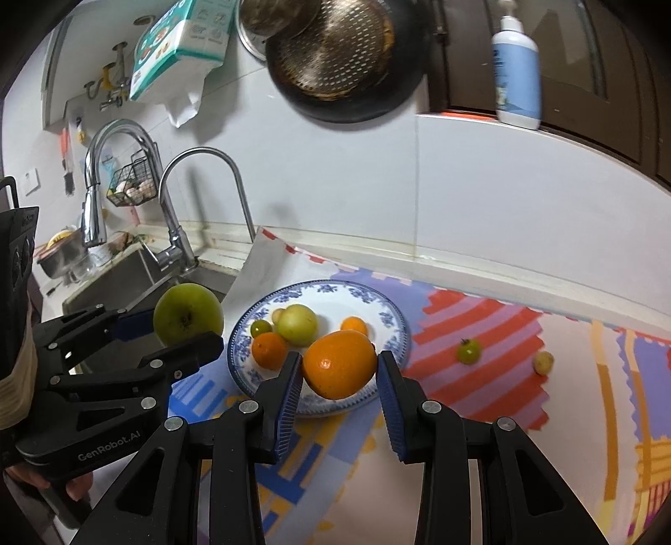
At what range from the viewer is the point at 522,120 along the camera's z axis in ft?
0.646

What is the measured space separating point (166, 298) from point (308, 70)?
0.295m

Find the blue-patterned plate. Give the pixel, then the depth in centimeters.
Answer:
[390,319], 31.7 centimeters

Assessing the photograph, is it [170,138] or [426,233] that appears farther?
[170,138]

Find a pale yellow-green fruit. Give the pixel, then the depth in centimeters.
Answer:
(298,325), 28.6 centimeters

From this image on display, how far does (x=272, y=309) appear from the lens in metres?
0.356

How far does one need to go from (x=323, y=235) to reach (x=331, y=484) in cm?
36.2

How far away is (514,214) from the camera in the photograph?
262 millimetres

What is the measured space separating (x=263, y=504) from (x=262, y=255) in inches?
12.93

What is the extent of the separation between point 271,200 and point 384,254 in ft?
0.736

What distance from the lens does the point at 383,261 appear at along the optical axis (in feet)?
1.266

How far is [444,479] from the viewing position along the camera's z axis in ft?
0.147

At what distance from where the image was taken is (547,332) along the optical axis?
26.7 cm

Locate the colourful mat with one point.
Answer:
[482,377]

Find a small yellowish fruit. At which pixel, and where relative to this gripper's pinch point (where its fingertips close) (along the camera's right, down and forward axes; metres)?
[543,362], offset (0.230, 0.047, 0.087)

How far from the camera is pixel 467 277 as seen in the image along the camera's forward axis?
0.331 metres

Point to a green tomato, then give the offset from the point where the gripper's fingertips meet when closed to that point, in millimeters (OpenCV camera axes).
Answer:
(469,351), offset (139, 32, 120)

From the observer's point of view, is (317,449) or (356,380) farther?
(317,449)

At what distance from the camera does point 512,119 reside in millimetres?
205

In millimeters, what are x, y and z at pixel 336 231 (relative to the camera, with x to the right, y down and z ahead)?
(-4, -93, 413)

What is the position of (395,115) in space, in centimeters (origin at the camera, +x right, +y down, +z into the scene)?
(7.0, -21.4, 26.2)

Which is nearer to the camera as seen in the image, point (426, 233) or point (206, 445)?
point (206, 445)
